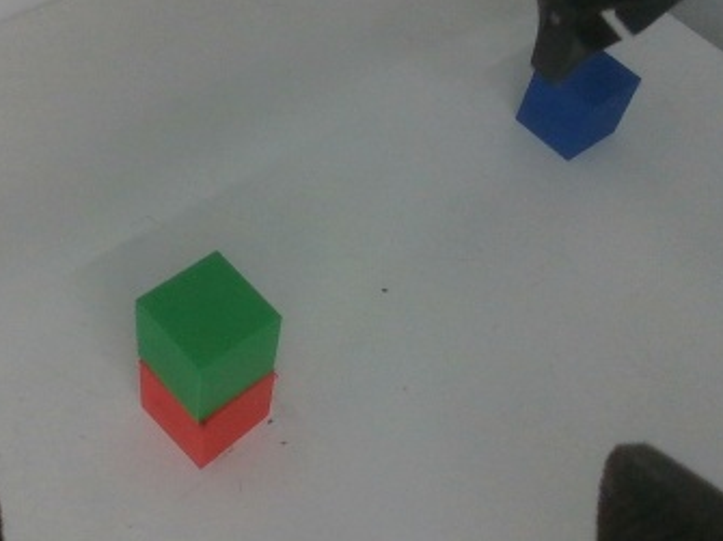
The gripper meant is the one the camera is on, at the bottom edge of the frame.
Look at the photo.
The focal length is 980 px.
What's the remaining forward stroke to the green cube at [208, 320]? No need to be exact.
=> 31 cm
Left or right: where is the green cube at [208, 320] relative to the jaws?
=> left
